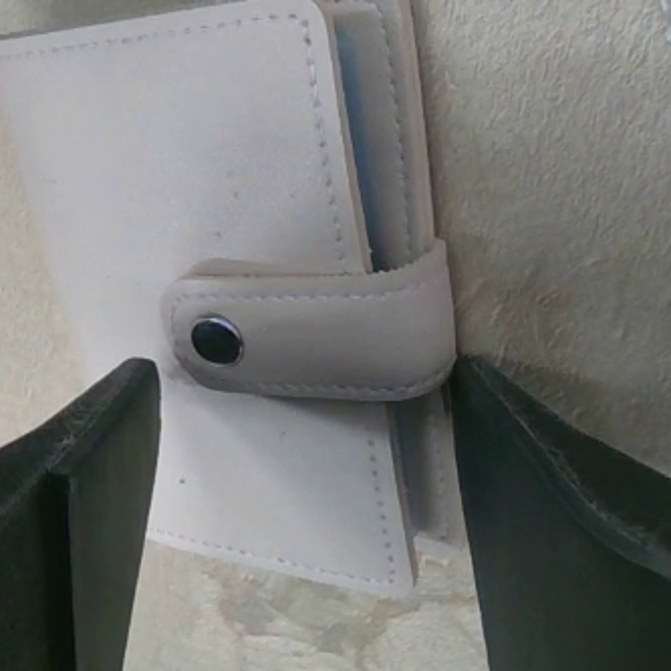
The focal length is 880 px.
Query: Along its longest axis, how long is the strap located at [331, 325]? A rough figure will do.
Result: 2 in
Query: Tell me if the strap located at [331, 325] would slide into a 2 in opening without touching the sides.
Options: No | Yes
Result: Yes
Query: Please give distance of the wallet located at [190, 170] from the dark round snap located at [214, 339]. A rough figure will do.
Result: 1 in
